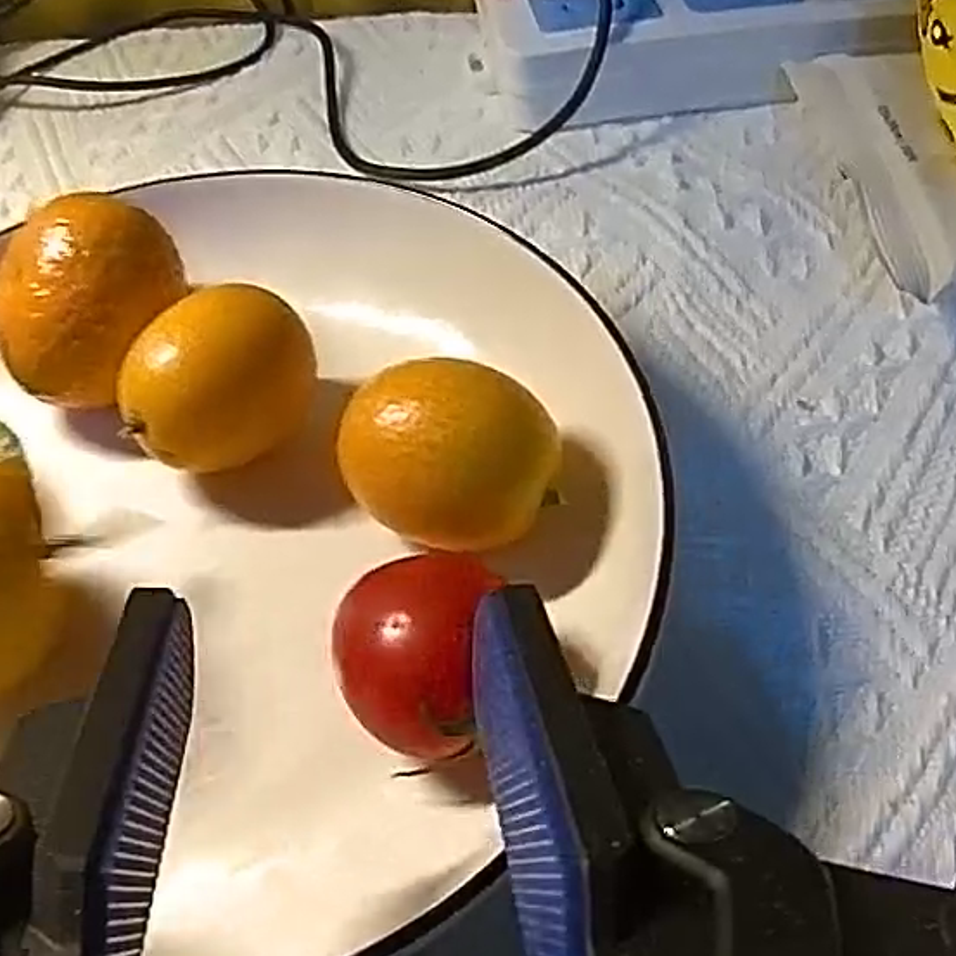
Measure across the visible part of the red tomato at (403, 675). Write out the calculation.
Actual size ≈ 2.9 cm
Edge pixels: (391, 751), (423, 553)
Size in the image = √((423 - 391)² + (751 - 553)²) = 201 px
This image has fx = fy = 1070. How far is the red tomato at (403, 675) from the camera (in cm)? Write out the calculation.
Distance from the camera = focal length × actual size / size in the image = 1070 × 2.9 / 201 = 15.4 cm
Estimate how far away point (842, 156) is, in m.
0.231
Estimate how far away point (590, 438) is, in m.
0.174
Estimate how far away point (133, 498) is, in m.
0.202
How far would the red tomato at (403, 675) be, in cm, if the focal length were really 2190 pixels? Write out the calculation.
Distance from the camera = focal length × actual size / size in the image = 2190 × 2.9 / 201 = 31.6 cm
